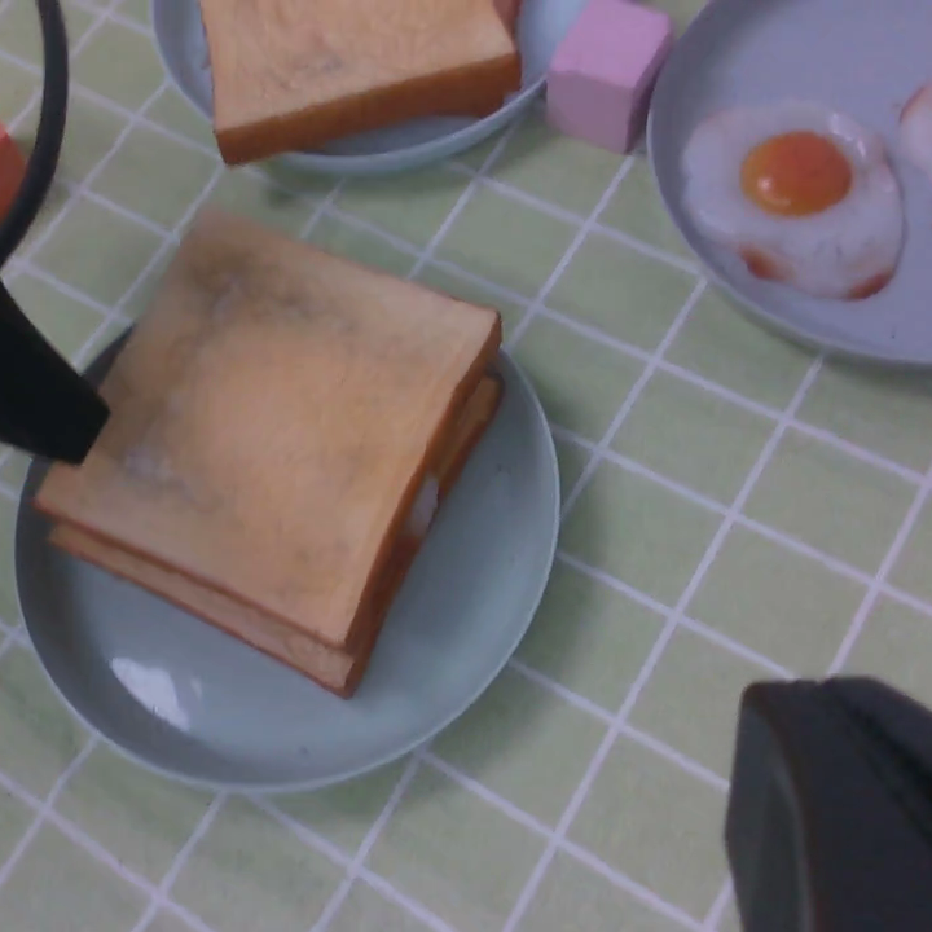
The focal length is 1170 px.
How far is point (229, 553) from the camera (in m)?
0.362
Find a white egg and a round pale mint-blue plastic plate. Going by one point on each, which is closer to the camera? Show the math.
White egg: at (827, 250), depth ≈ 41.0 cm
Round pale mint-blue plastic plate: at (413, 144), depth ≈ 45.8 cm
Compare the depths: 41.0 < 45.8
Answer: white egg
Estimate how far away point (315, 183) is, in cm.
46.8
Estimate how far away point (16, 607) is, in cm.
41.4
